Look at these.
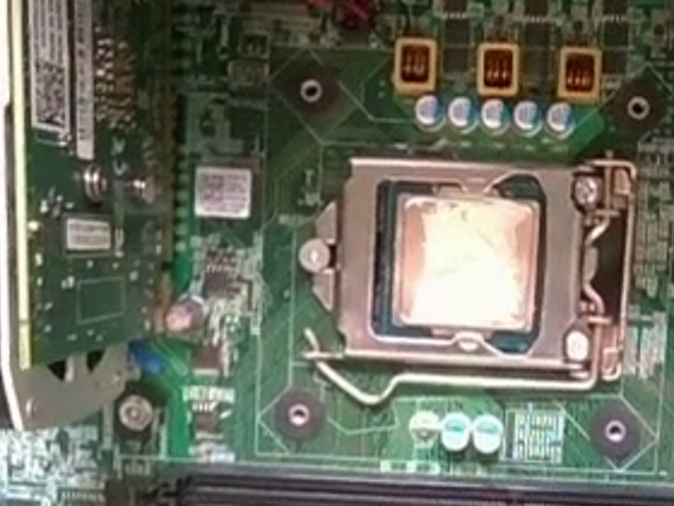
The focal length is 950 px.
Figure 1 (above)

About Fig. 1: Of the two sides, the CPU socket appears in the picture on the right.
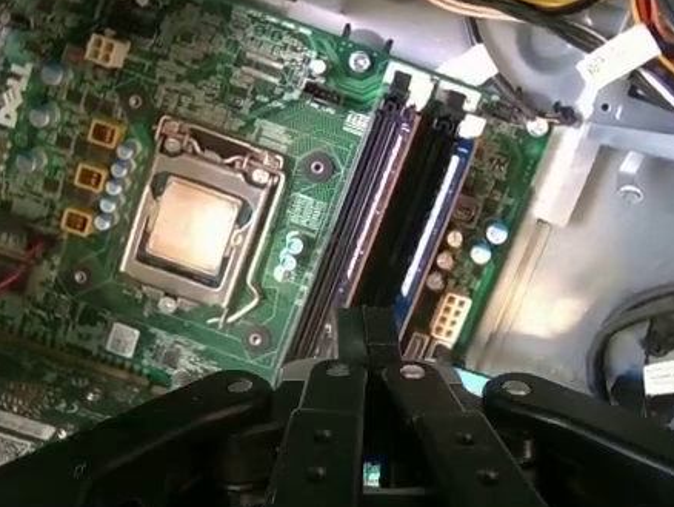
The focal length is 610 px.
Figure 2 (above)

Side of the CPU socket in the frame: left.
